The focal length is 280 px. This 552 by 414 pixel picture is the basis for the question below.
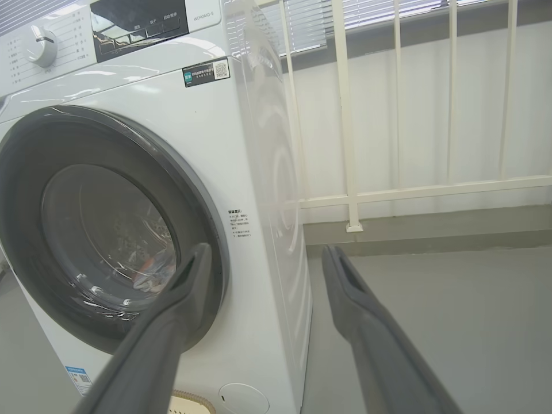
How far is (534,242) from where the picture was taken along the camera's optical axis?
3.490 ft

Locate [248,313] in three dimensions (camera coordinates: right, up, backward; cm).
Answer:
(-4.8, -18.3, -46.9)

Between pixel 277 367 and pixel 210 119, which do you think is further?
pixel 277 367

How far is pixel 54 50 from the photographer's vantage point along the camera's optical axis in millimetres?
396

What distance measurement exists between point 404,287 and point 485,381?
391mm

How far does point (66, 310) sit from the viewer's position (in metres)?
0.516

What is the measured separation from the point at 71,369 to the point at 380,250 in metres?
1.119

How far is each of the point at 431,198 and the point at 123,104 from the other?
1310 mm

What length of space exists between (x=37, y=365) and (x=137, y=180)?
0.902 m

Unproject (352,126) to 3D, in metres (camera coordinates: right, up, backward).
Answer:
(0.302, 0.324, -1.188)

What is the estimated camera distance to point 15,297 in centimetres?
132.7

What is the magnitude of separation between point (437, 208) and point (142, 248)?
1.282 metres

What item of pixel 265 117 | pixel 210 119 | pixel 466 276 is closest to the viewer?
pixel 210 119

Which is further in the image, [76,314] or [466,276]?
[466,276]

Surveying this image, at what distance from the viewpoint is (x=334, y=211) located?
4.535ft

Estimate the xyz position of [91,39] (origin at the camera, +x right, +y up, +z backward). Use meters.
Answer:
(-0.257, 0.234, -0.388)

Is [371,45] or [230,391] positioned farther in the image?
[371,45]

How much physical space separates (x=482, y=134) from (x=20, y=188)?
1.429 m

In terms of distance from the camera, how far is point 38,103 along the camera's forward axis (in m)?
0.425

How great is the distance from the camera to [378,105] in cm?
119.1

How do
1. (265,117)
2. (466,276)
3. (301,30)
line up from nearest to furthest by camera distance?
1. (265,117)
2. (466,276)
3. (301,30)

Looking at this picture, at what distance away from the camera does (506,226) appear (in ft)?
3.666

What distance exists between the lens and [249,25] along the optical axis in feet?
1.463
